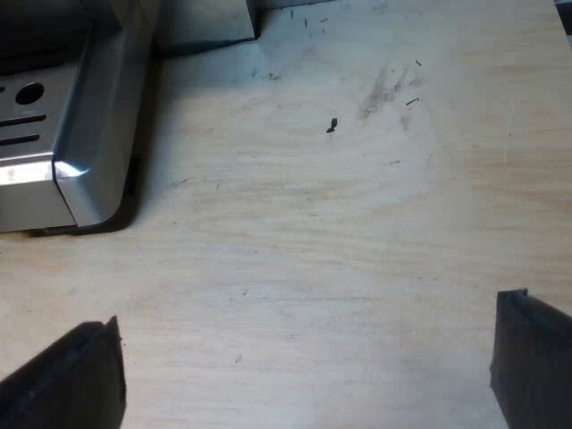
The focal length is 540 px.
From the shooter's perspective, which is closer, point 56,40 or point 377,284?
point 377,284

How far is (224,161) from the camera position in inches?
14.48

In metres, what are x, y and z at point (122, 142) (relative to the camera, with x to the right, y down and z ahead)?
(-0.108, -0.052, 0.348)

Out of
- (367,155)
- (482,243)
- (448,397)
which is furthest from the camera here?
(367,155)

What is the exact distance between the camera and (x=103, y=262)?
338 mm

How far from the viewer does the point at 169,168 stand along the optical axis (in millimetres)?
372

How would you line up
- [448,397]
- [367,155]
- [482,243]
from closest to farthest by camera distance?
[448,397] < [482,243] < [367,155]

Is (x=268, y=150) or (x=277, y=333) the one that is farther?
(x=268, y=150)

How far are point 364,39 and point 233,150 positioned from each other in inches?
5.30

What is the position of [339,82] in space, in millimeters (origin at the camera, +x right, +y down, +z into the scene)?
(32, -102, 392)

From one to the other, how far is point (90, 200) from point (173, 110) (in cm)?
11.0

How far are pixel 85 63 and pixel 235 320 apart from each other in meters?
0.195

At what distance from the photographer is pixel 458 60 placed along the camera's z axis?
0.385 m

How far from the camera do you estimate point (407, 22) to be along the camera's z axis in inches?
16.31

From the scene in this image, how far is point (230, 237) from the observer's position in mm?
333

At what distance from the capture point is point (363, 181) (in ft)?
1.116

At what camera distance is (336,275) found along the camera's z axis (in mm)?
308

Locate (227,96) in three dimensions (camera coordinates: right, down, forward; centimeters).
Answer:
(-4.9, -9.4, 40.2)

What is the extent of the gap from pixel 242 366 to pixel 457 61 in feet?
0.837

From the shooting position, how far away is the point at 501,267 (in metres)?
0.294

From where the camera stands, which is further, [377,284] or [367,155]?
[367,155]

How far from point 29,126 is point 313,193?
17.5 centimetres

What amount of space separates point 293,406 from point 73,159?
184mm
